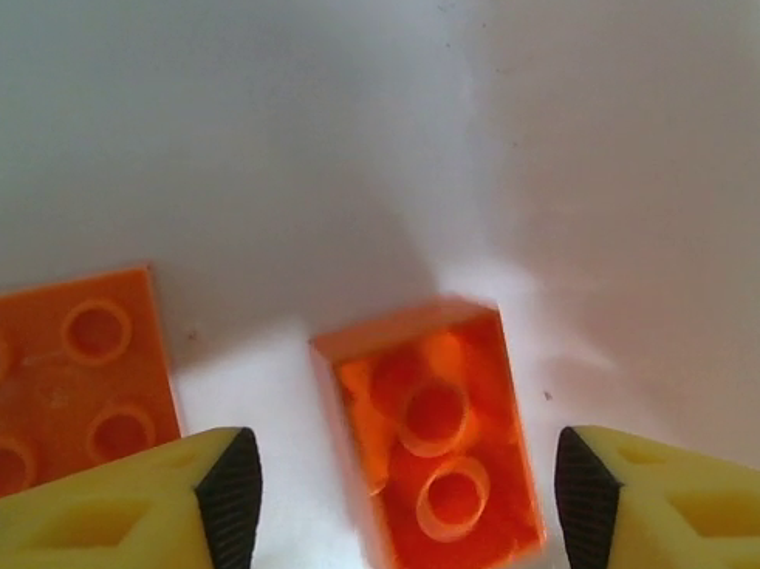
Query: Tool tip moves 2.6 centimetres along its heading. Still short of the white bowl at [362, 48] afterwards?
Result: Yes
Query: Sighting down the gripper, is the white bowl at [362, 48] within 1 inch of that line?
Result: No
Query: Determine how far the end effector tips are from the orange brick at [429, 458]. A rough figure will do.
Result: 1 centimetre
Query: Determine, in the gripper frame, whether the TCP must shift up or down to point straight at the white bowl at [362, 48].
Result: Up
